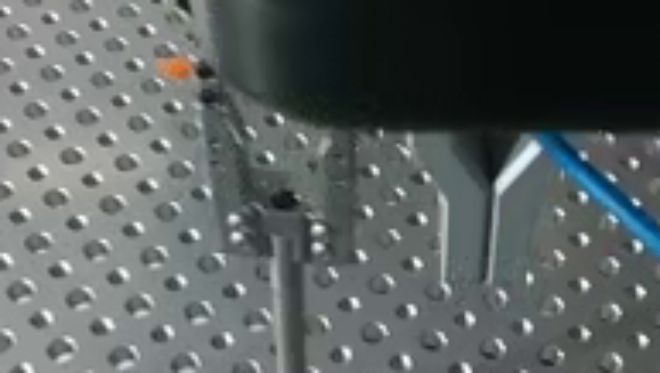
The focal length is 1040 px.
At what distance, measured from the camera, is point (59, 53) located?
1.410 ft

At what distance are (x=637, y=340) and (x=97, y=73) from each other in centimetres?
23.3

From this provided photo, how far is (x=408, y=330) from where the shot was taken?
35.0 centimetres

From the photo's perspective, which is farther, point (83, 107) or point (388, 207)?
point (83, 107)

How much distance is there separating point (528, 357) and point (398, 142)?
0.103m

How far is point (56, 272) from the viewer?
1.210 feet

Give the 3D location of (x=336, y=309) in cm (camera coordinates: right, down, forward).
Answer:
(0.2, 4.2, 35.6)

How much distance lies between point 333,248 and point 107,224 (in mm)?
164

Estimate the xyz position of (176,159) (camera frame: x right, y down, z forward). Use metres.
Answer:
(-0.058, -0.010, 0.397)

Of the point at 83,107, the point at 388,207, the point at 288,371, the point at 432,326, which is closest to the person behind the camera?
the point at 288,371

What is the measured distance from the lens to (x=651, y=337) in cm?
34.9

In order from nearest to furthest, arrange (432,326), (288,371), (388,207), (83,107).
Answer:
(288,371)
(432,326)
(388,207)
(83,107)

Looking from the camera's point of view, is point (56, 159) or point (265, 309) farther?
point (56, 159)

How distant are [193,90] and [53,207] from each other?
0.236ft

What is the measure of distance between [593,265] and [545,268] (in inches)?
0.70

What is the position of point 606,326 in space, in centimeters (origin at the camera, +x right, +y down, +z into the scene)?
(9.5, 4.8, 35.1)

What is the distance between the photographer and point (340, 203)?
22.6cm

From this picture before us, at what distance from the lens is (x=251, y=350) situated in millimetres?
346

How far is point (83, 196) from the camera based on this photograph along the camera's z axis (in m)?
0.385

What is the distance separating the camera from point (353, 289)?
0.361m

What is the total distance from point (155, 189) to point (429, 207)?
101 millimetres

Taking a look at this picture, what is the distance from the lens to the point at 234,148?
0.217 meters
